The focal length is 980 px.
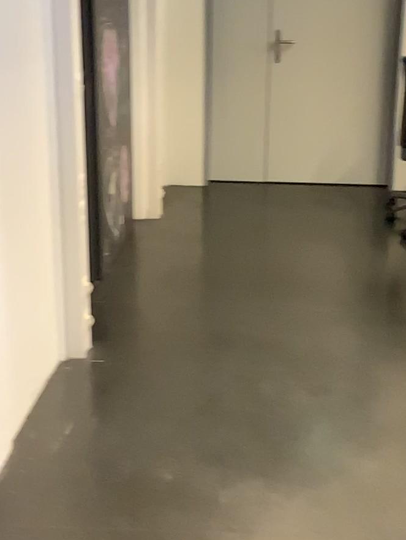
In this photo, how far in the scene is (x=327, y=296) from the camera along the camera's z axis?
15.3 feet

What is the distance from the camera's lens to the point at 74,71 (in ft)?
12.5

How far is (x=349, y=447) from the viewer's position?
3.26 metres

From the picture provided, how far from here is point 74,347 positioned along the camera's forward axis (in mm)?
3962

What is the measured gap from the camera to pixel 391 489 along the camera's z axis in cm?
301

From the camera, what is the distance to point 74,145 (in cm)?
389

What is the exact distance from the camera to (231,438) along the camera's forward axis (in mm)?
3327

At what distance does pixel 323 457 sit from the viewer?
321cm
